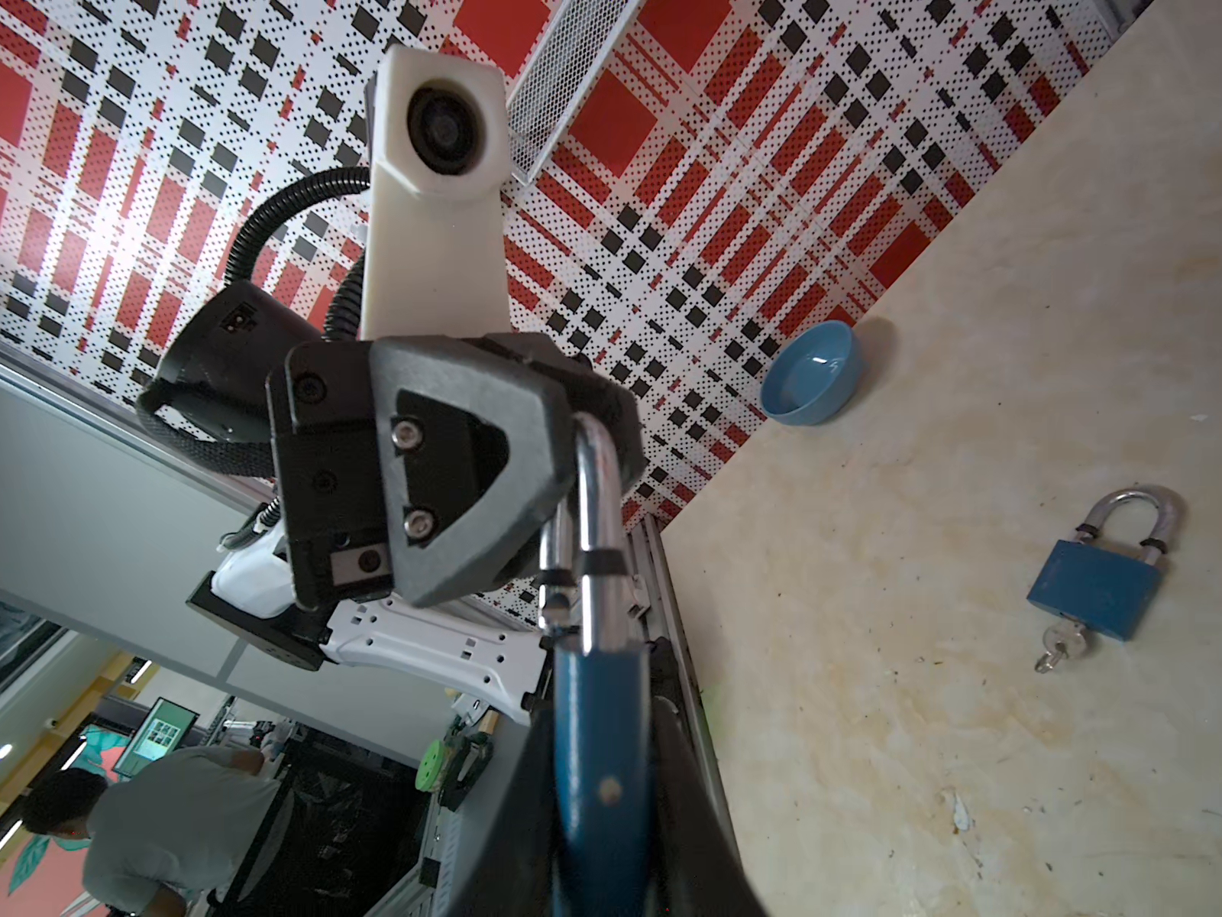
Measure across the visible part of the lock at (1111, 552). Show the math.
Real size ≈ 8.7 cm
Edge pixels: (1076, 623), (1145, 485)
Size in the image = sqrt((1145 - 1076)^2 + (623 - 485)^2) = 154 px
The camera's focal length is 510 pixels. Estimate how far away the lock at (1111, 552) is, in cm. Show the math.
Depth = focal length * real size / size in the image = 510 * 8.7 / 154 = 28.8 cm
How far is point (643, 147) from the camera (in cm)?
56.0
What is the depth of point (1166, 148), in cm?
38.5
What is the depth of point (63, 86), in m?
0.510
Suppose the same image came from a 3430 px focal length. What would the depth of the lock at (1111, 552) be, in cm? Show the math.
Depth = focal length * real size / size in the image = 3430 * 8.7 / 154 = 193.8 cm
